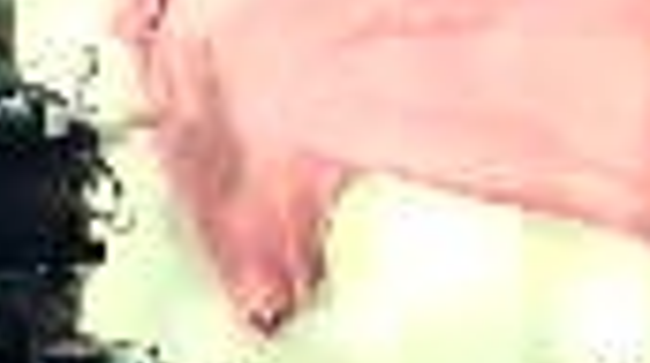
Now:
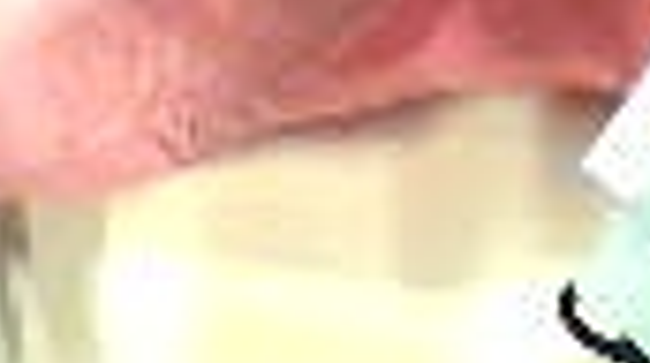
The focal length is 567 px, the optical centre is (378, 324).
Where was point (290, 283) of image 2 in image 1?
[494, 197]
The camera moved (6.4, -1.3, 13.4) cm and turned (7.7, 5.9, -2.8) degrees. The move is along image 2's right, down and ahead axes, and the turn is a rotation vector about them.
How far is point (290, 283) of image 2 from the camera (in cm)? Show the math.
Same point in image 1: (494, 197)
Lens distortion: small
With the camera's turn undone = (494, 197) rotated by (-7.7, -5.9, 2.8) degrees = (436, 281)
Disparity in x = 436 − 290 = 146 px
Pixels from centre = 436 − 378 = 58 px
Depth = (focal length × move right − pixels from centre × move ahead) / disparity = (567 × 6.4 − 58 × 13.4) / 146 = (3628.8 − 777.2) / 146 = 2851.6 / 146 = 19.5 cm
